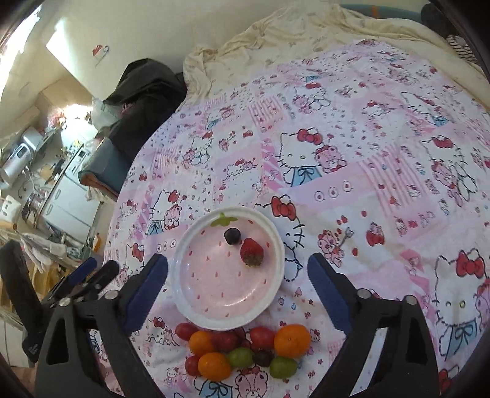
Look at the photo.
**Question:** Is this statement false or true: the strawberry at <250, 250> is larger than the pink plate at <220, 293> in real life?
**Answer:** false

**Question:** With the pink plate at <220, 293> in the right hand and the strawberry at <250, 250> in the left, each pinched across its width, which hand has the larger gap between its fingers, left arm or right arm?
**Answer:** right arm

